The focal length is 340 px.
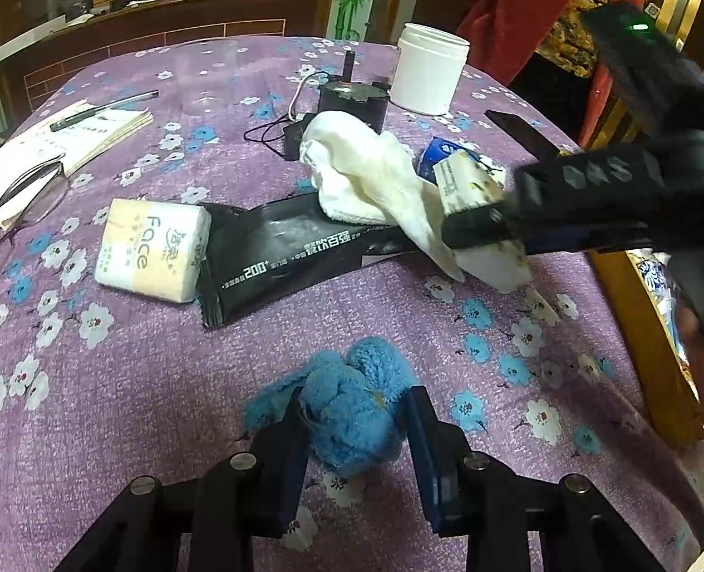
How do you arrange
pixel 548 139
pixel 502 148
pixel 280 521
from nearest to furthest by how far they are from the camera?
1. pixel 280 521
2. pixel 502 148
3. pixel 548 139

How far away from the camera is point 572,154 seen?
91 millimetres

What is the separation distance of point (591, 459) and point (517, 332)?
0.094 metres

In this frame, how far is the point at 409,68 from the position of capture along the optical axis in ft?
1.121

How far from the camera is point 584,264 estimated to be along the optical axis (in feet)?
0.832

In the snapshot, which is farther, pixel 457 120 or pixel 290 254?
pixel 457 120

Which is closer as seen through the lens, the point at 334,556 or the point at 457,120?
the point at 334,556

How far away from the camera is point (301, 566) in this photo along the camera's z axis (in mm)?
101

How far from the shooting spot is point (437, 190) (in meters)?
0.192

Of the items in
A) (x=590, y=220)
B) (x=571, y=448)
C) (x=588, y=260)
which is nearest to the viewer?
(x=590, y=220)

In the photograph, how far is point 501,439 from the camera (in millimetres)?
149

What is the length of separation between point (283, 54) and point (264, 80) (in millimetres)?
142

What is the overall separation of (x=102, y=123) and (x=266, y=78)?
0.214 m

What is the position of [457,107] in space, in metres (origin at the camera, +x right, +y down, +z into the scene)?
(0.150, -0.261, 0.432)

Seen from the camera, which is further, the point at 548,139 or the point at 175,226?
the point at 548,139

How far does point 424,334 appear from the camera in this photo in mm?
179

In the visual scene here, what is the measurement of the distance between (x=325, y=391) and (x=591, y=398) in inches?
6.89

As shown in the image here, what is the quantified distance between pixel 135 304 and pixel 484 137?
1.330ft

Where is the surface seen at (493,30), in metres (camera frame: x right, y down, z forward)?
(0.366, -0.688, 0.667)

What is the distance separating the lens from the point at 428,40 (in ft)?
1.007

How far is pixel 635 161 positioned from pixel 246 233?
6.59 inches

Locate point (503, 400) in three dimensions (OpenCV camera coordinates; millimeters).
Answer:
(81, 61, 163)

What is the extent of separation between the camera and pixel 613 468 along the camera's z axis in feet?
0.457
